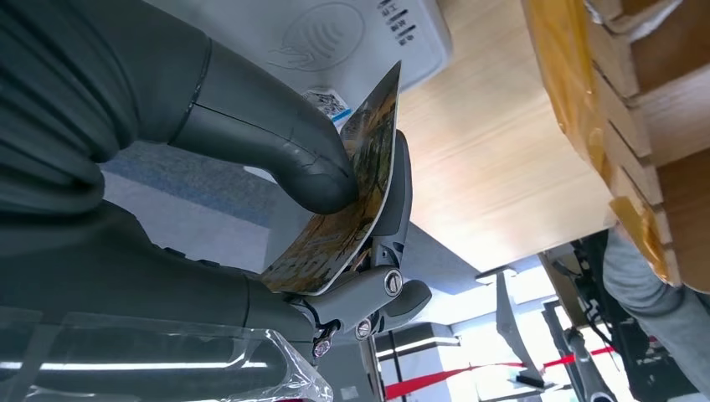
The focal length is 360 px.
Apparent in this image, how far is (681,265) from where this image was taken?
15.9cm

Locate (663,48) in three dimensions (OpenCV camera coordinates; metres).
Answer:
(0.090, -0.045, 0.103)

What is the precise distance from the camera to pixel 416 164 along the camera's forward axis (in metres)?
0.28

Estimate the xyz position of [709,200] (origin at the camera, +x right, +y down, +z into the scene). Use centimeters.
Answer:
(15.9, -0.2, 16.0)

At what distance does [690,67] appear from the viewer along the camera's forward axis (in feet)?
0.33

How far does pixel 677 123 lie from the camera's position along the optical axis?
0.516ft

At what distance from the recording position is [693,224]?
0.16 m

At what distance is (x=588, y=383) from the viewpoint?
160.8cm

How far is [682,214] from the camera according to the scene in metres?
0.16

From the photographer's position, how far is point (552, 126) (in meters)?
0.27

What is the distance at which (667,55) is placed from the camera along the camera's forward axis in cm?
10.3
